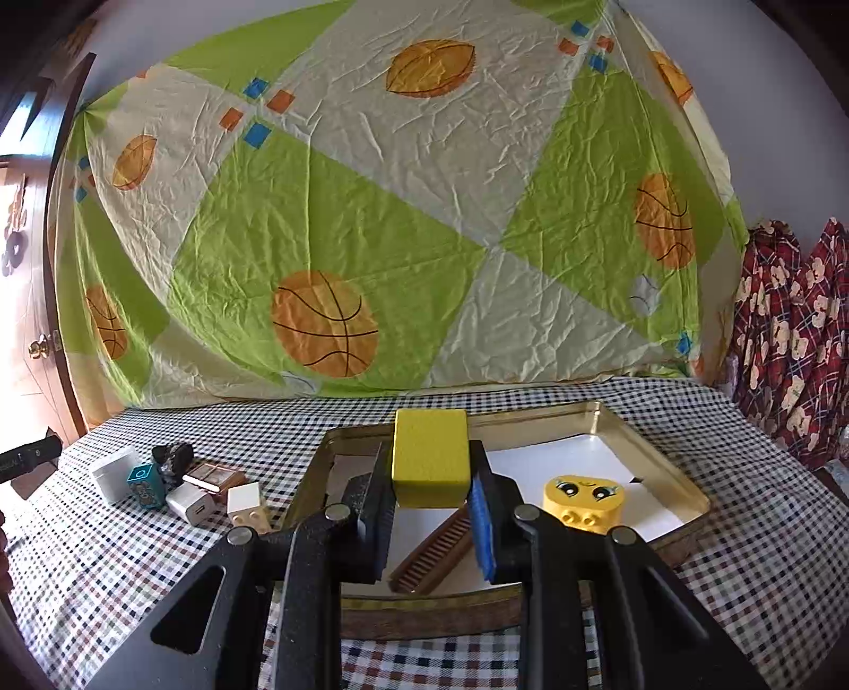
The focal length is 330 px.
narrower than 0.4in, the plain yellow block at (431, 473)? Nope
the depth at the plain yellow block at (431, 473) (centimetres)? Around 9.4cm
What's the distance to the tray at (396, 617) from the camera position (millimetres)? Around 133mm
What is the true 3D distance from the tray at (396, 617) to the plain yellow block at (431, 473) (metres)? Around 0.108m
